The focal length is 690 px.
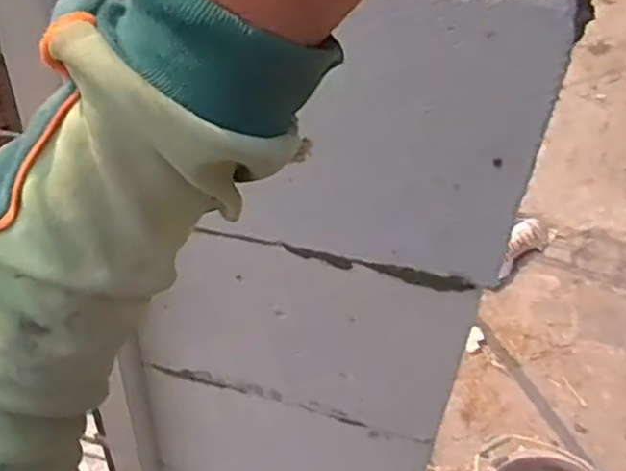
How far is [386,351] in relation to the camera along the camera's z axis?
1.821 ft

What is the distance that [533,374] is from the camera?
1.802 metres

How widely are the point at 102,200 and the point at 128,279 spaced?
31 millimetres

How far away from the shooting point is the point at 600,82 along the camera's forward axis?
2.515 meters

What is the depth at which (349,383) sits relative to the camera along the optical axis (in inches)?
23.10

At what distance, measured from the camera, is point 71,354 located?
220 mm

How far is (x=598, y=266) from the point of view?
6.819 ft

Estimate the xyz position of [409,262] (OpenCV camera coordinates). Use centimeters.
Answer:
(5.8, 1.6, 47.0)

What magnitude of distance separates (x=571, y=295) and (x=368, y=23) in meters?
1.755

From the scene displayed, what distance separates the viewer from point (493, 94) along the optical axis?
1.222ft

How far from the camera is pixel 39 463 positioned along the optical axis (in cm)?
25.8

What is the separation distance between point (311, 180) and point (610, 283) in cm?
174.8

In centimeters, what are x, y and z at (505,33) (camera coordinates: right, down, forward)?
(8.9, -9.7, 34.7)

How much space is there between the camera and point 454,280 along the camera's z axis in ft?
1.559

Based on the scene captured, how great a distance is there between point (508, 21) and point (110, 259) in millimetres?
233

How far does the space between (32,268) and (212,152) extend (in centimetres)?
6.9

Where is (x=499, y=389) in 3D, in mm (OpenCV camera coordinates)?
(417, 352, 1759)
